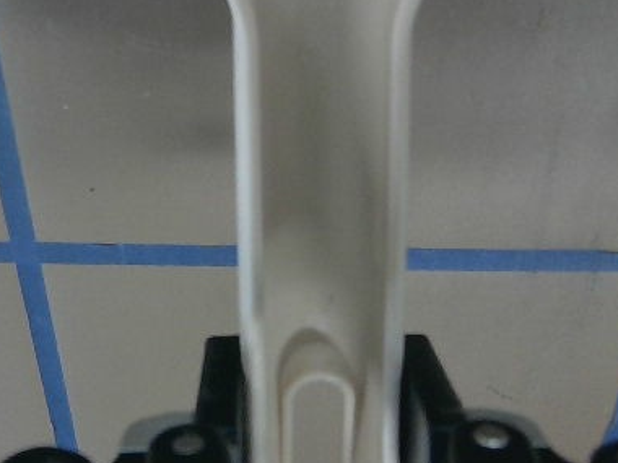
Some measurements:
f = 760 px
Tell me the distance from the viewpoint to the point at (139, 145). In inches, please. 10.1in.
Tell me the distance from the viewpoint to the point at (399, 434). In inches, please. 5.9in.
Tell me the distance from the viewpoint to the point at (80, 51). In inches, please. 9.3in.
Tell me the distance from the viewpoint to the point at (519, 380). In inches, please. 12.5in.
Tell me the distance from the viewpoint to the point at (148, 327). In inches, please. 11.8in.
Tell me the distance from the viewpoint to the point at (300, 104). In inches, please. 6.7in.
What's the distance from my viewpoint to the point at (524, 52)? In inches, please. I'd estimate 9.4in.
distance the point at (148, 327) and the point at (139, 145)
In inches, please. Somewhere around 3.2in.
